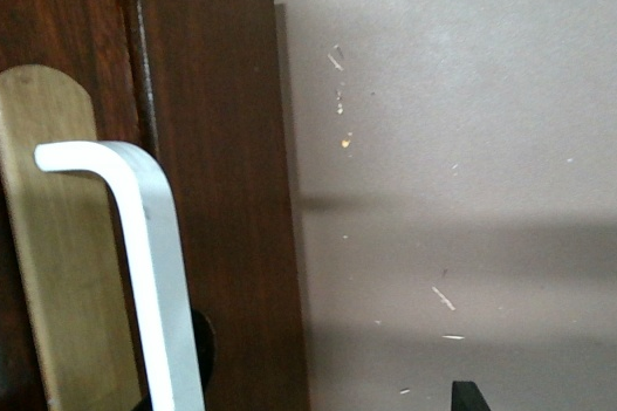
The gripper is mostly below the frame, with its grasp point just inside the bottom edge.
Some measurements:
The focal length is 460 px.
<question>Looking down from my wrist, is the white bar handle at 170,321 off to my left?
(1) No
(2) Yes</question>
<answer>(2) Yes</answer>
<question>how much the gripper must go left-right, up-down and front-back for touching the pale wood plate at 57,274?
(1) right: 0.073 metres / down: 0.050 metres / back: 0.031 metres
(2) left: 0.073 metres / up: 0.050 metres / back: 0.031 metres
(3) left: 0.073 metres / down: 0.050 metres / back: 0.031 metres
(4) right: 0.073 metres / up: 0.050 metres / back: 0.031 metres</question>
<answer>(2) left: 0.073 metres / up: 0.050 metres / back: 0.031 metres</answer>
